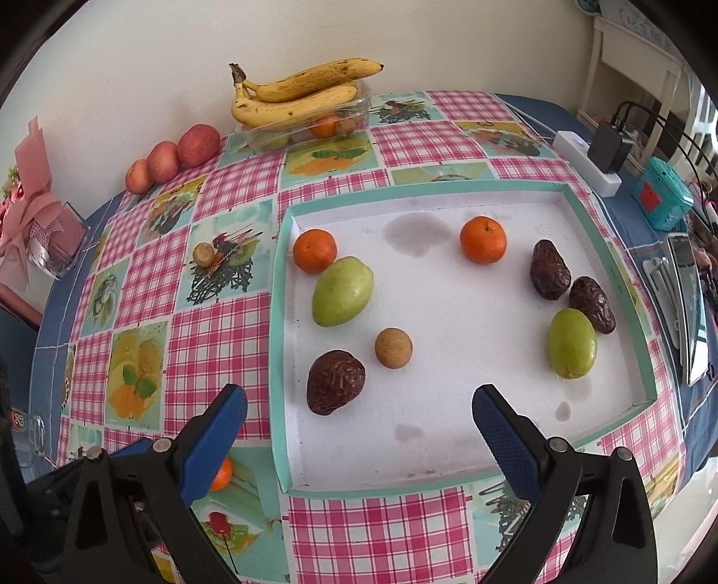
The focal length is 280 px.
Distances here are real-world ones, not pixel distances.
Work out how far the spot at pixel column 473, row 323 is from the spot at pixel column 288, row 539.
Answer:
21.1 cm
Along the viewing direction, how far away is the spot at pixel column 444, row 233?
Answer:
22.9 cm
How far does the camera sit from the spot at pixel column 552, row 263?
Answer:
16.9 cm
